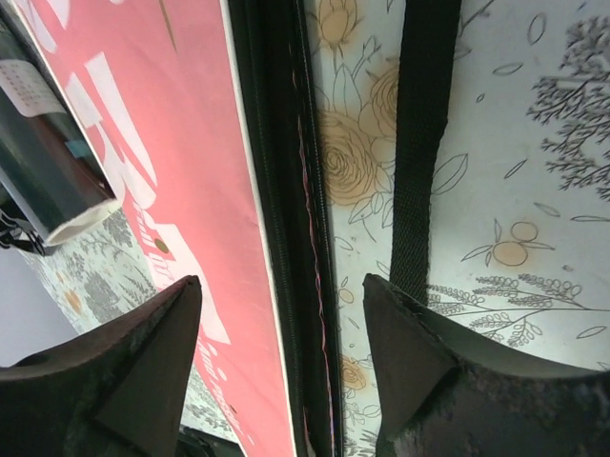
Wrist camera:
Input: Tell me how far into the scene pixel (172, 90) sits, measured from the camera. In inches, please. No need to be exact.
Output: 7 in.
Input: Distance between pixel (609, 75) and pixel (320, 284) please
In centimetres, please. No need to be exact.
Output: 14 cm.
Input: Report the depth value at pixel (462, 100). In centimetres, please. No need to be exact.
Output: 14 cm.
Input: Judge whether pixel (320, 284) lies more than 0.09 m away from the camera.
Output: Yes.
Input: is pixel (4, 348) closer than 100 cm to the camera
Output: Yes.
